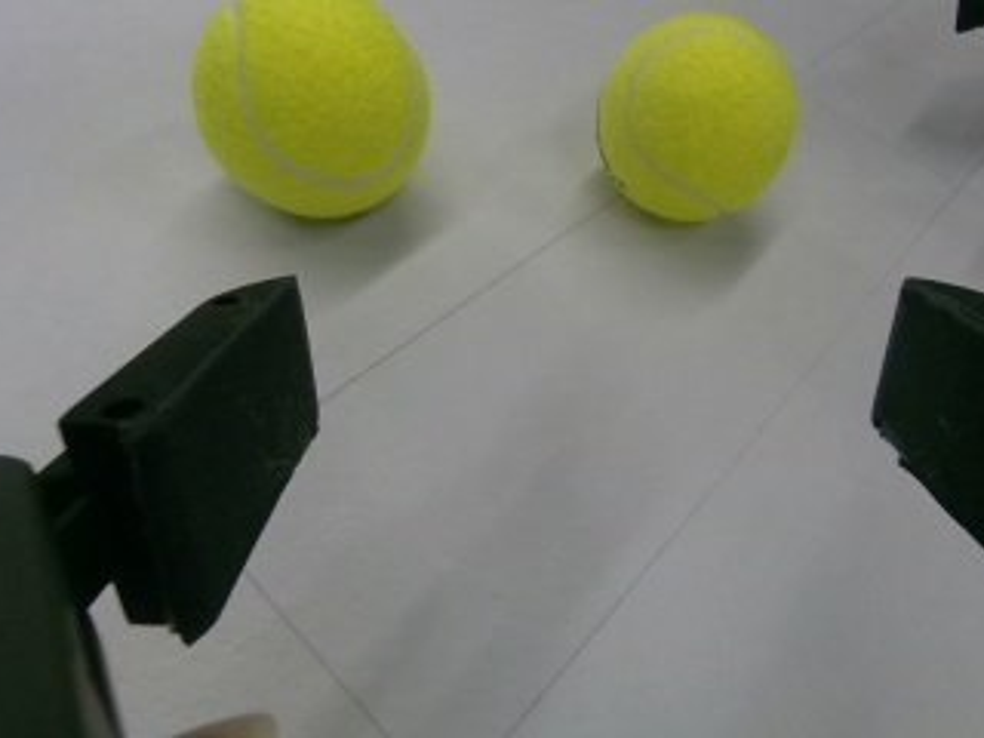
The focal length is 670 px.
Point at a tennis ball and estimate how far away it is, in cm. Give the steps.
Pixel: (312, 96)
Endpoints: (195, 109), (428, 109)
Size in the image = 428 - 195 = 233 px
True size ≈ 6.3 cm
Distance = focal length × true size / size in the image = 670 × 6.3 / 233 = 18.1 cm
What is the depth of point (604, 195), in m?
0.249
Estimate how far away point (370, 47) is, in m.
0.176
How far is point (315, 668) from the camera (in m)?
0.143
